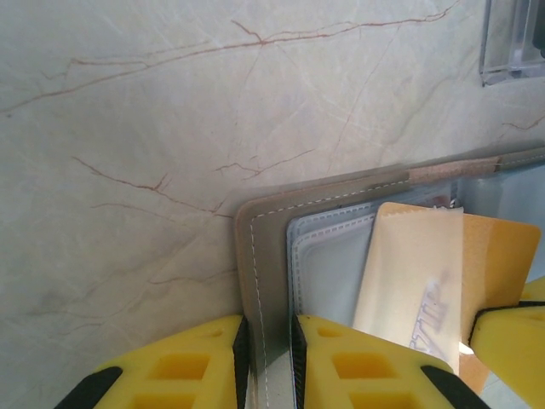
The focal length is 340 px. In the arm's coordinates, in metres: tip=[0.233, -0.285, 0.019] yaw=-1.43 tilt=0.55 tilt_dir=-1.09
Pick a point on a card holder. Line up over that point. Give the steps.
Card holder: at (261, 248)
Spot straight below the gripper: (270, 332)
Offset right in the picture ≈ -0.002 m
Offset up in the picture ≈ 0.026 m
Picture right, in the arm's axes = (cos(yaw), sin(yaw)) = (cos(-1.43), sin(-1.43)) = (0.140, -0.990)
Picture up, in the arm's axes = (-sin(yaw), cos(yaw)) = (0.990, 0.140)
Move = offset right × picture right + offset up × picture up = -0.002 × (0.140, -0.990) + 0.026 × (0.990, 0.140) = (0.025, 0.006) m
New position = tip + move = (0.233, -0.285) + (0.025, 0.006) = (0.258, -0.279) m
Distance to move = √(0.025² + 0.006²) = 0.026 m
Lined up already (within 0.02 m)? 0.026 ≥ 0.02, so no
